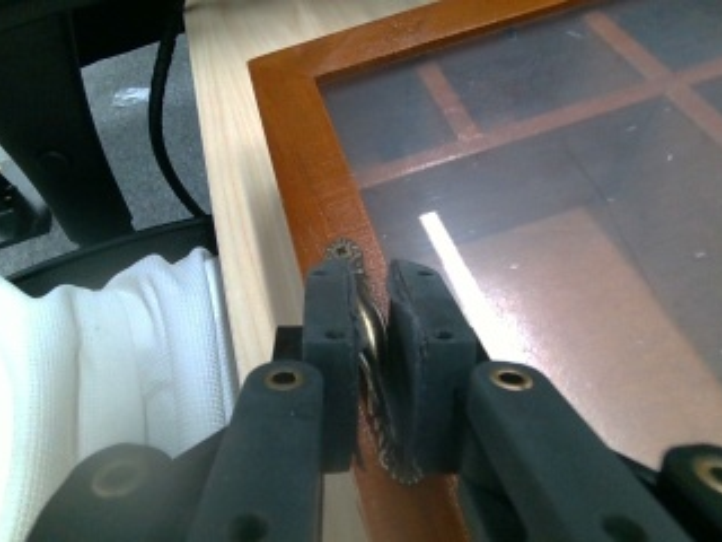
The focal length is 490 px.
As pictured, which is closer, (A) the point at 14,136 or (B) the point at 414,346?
(B) the point at 414,346

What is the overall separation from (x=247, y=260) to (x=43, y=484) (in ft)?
0.419

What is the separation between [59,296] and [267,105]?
190 mm

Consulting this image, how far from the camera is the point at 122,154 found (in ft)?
4.521

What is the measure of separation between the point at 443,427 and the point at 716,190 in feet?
0.558

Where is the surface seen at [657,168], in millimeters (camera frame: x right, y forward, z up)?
(115, 198, 40)

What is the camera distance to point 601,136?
0.676 feet

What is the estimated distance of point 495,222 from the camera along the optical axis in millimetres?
188

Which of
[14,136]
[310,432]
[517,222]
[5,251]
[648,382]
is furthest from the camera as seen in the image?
[5,251]

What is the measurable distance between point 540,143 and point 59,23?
1.013 feet

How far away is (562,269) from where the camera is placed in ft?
0.587

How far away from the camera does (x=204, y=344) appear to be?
0.281 metres

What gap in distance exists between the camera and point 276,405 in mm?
65

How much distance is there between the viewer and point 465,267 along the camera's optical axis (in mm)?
179

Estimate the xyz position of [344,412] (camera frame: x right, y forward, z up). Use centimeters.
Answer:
(-0.3, 8.2, -2.4)

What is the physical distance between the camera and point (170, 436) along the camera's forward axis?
0.251 m

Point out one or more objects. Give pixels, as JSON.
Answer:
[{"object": "small metal catch", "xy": [368, 328]}]

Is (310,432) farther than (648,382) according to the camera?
No
